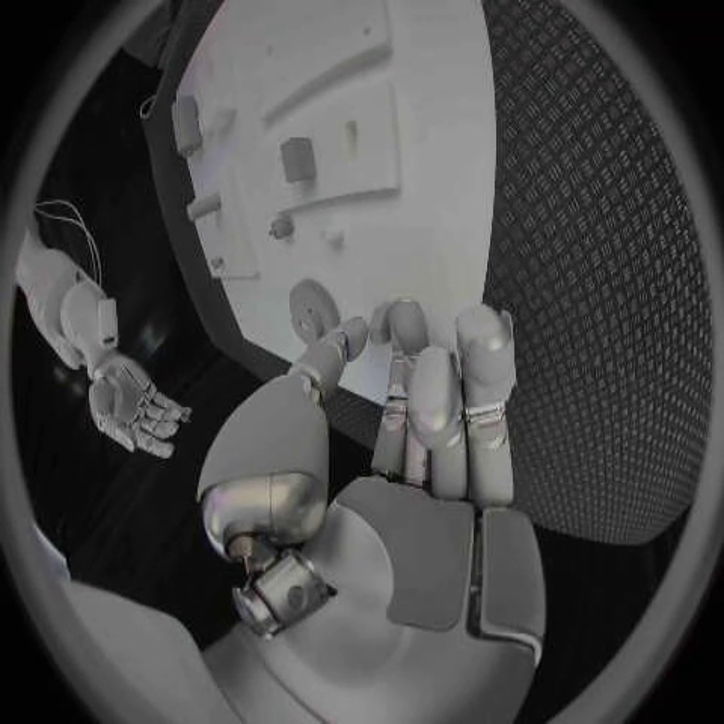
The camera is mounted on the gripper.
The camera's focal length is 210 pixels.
Q1. Camera distance of the point at <322, 186>?
A1. 11.4 centimetres

Q2. Guess how far the point at <199, 303> is from the lens.
A2. 44.4 centimetres

Q3. Estimate the distance that separates the point at <337, 308> and the point at <319, 169>.
A3. 9.1 centimetres

Q4. does the point at <249, 240> exceed 36 centimetres in distance from the camera
(yes/no)
A4. no

Q5. am i right that the point at <319, 169> is further from camera than the point at <227, 186>
(yes/no)
A5. no

Q6. What distance is the point at <337, 308> from the camera at?
A6. 17.2 centimetres

